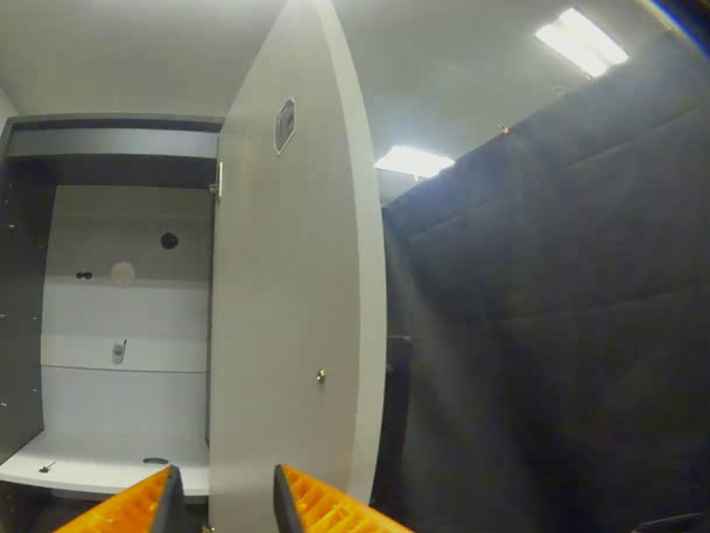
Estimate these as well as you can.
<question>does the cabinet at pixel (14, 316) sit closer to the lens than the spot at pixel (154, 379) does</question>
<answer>Yes.</answer>
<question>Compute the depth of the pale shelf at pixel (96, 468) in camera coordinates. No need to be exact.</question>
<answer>39 cm.</answer>
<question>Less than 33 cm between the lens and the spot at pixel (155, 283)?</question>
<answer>No.</answer>
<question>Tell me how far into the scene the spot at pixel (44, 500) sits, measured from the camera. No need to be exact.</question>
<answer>39 cm.</answer>
